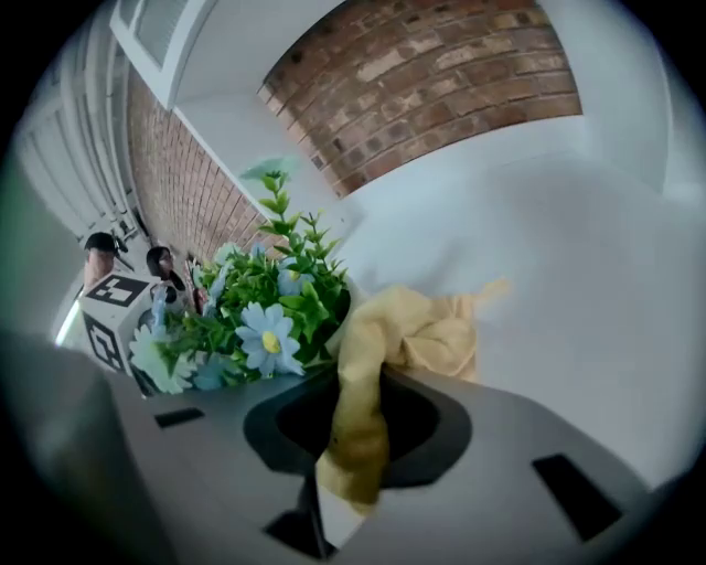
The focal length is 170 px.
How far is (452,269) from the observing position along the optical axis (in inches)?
7.62

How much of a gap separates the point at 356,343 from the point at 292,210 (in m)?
0.343

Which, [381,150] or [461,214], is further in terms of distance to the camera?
[381,150]

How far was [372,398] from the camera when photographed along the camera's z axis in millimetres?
92

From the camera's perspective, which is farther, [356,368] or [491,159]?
[491,159]

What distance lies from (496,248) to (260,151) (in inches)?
18.72

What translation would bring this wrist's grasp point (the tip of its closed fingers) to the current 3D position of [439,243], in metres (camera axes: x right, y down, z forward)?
(0.131, -0.110, 0.132)

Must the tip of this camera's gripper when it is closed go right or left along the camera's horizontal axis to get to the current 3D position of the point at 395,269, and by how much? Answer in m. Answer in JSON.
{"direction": "right", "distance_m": 0.064}

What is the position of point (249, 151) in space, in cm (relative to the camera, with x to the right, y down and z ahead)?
(-23.1, -27.4, 26.3)

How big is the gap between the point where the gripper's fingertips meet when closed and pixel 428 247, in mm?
209

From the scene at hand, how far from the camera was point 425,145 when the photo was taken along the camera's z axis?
352 millimetres

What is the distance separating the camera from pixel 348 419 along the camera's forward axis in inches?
3.39

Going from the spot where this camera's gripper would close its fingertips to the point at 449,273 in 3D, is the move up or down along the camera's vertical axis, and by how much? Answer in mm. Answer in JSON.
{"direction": "up", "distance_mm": 62}

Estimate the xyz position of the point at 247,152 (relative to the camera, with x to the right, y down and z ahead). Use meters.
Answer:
(-0.232, -0.268, 0.259)

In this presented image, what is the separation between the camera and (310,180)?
39.7 cm

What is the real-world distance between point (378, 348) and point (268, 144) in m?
0.475

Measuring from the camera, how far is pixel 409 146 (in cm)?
36.7

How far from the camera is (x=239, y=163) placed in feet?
0.810

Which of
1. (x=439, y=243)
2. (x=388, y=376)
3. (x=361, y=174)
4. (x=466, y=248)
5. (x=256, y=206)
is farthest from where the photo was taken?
(x=361, y=174)

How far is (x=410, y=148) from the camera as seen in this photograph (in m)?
0.371

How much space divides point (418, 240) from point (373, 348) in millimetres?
226

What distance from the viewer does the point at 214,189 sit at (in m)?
0.657

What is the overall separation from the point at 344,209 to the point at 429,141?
0.309 m

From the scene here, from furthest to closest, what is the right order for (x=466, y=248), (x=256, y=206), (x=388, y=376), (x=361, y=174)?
(x=361, y=174) → (x=256, y=206) → (x=466, y=248) → (x=388, y=376)

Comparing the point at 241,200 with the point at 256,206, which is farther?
the point at 241,200

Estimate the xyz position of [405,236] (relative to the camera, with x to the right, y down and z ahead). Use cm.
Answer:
(8.7, -8.2, 30.0)

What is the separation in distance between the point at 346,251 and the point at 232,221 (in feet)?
2.905
